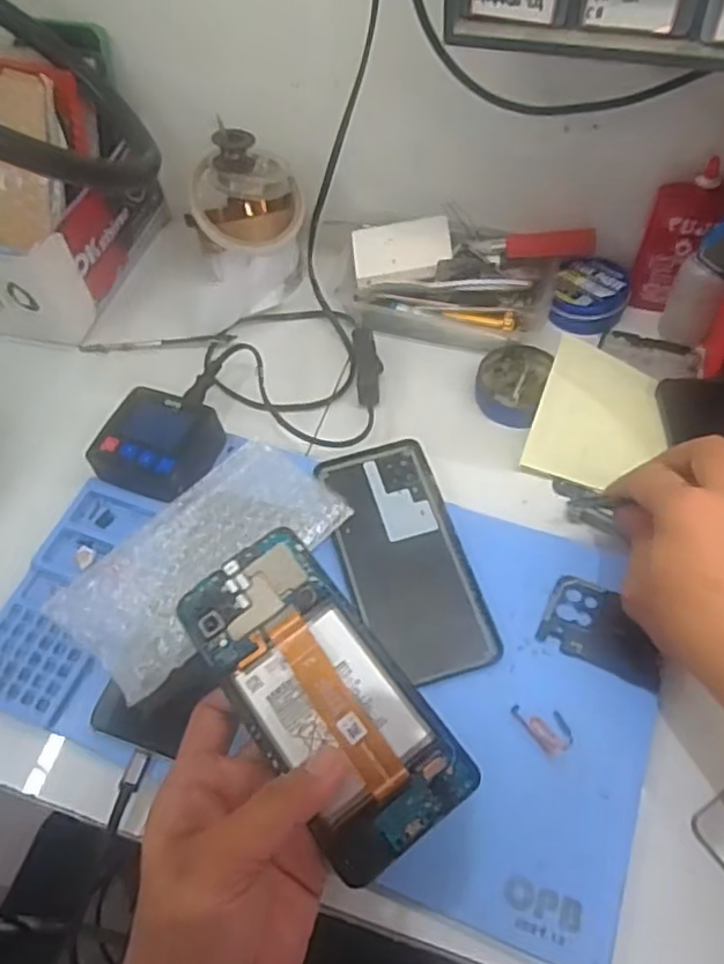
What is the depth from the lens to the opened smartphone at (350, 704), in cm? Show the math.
Edge pixels: (211, 572), (419, 840)
True span parallel to the image plane ≈ 16.0 cm
Span in the image = √((419 - 211)² + (840 - 572)²) = 339 px
Focal length ≈ 720 px
Distance from the camera = focal length × true span / span in the image = 720 × 16.0 / 339 = 34.0 cm
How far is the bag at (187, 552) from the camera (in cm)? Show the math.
Edge pixels: (92, 654), (301, 467)
True span parallel to the image plane ≈ 17.3 cm
Span in the image = √((301 - 92)² + (654 - 467)²) = 280 px
Distance from the camera = focal length × true span / span in the image = 720 × 17.3 / 280 = 44.5 cm
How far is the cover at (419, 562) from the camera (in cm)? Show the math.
Edge pixels: (359, 451), (449, 678)
True span parallel to the image plane ≈ 15.4 cm
Span in the image = √((449 - 359)² + (678 - 451)²) = 244 px
Distance from the camera = focal length × true span / span in the image = 720 × 15.4 / 244 = 45.4 cm
